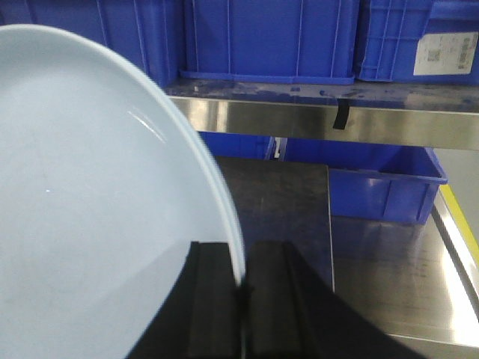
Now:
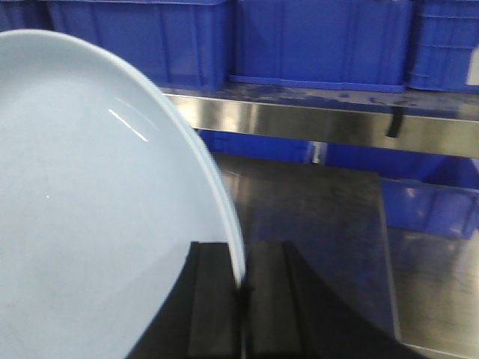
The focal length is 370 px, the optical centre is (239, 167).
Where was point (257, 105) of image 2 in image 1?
[208, 101]
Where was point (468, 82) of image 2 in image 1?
[415, 73]
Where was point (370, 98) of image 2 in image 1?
[320, 91]
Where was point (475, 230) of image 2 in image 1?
[429, 216]
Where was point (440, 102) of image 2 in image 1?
[387, 93]
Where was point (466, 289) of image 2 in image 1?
[422, 273]
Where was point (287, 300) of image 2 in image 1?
on the gripper
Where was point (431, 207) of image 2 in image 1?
[387, 196]
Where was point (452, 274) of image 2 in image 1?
[409, 259]
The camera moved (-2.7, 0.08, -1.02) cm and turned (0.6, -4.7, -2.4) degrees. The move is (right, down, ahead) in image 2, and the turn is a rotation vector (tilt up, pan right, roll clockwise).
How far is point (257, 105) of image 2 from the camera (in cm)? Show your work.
Same point in image 1: (208, 101)
Lens distortion: small
Without the rotation = (208, 101) rotated by (-0.6, 4.7, 2.4) degrees = (241, 105)
Shift in x = 241 − 257 = -16 px
Pixels from centre = 241 − 239 = 2 px
Depth = (focal length × move right − pixels from centre × move ahead) ÷ shift = (370 × (-2.7) − 2 × (-1.02)) ÷ (-16) = (-999 − (-2.04)) ÷ (-16) = -996.96 ÷ (-16) = 62.3 cm
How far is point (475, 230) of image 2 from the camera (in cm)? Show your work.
Same point in image 1: (429, 216)
Lens distortion: small
Without the rotation = (429, 216) rotated by (-0.6, 4.7, 2.4) degrees = (467, 231)
Shift in x = 467 − 475 = -8 px, too small to triangulate
Depth by eye ≈ 106.7 cm
